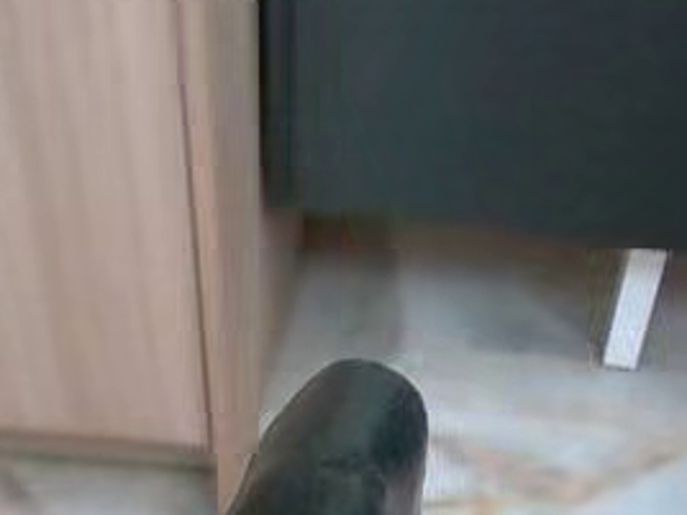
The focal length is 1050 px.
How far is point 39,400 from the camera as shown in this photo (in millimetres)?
858

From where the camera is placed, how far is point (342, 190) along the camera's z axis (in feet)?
3.018

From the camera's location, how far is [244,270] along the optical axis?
85.9cm

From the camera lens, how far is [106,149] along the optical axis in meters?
0.717

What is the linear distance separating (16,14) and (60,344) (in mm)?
259

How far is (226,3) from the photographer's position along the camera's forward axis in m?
0.729

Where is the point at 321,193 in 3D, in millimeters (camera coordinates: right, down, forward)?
(-18, -53, 922)

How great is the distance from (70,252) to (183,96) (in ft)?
0.509

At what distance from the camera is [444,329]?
3.826 ft

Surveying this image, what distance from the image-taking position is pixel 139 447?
88.9 cm

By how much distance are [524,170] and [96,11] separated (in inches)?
14.94

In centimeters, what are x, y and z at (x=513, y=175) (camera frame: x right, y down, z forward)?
(14.4, -7.0, 89.2)

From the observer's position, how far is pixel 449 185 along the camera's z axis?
0.905m

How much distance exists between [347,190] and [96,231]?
241 mm

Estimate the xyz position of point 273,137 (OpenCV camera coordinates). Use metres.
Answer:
(-0.057, -0.097, 0.895)

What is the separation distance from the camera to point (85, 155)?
2.362 feet

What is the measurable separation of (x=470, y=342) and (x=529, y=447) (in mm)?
166

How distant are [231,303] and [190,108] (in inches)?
7.14
